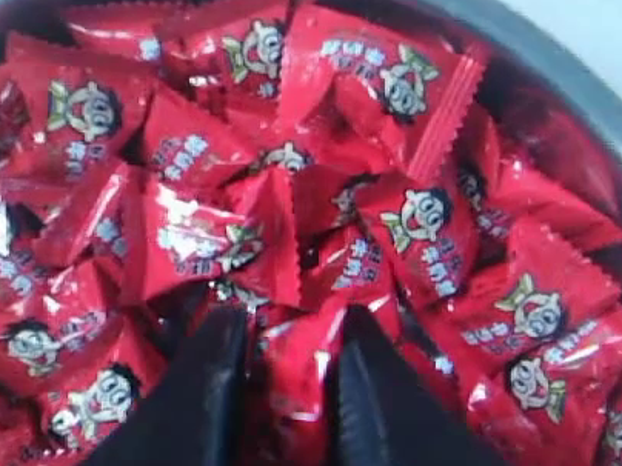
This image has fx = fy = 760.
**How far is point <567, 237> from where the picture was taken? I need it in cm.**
About 17.7 centimeters

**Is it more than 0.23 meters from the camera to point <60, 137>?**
No

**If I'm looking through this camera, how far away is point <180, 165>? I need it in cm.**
About 17.2 centimeters

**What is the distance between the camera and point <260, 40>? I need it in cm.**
About 16.4 centimeters

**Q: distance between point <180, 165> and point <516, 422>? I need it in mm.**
About 98 millimeters

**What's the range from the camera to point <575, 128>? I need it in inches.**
About 6.3 inches

